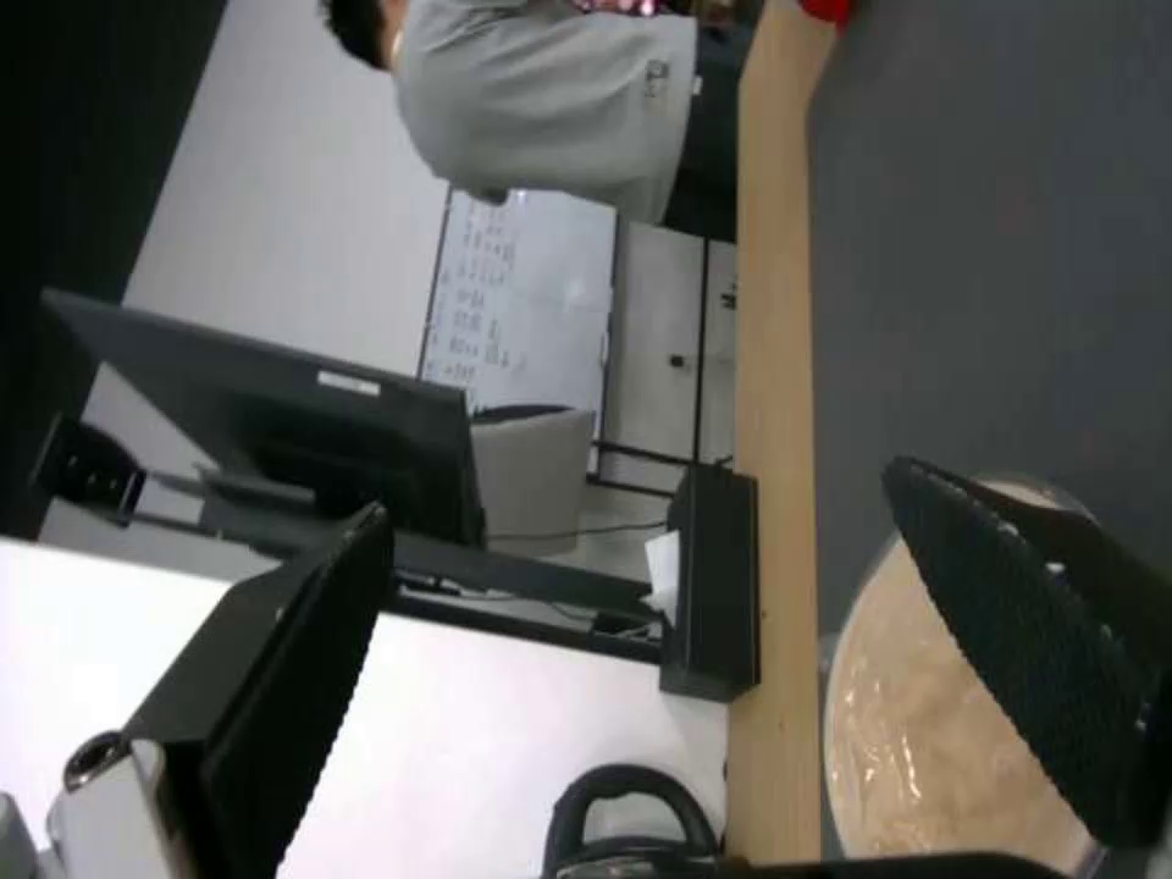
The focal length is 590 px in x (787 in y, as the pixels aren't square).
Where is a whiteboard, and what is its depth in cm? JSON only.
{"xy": [523, 294], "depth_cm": 296.1}
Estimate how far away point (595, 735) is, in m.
0.764
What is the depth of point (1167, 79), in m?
0.283
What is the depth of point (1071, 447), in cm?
31.1
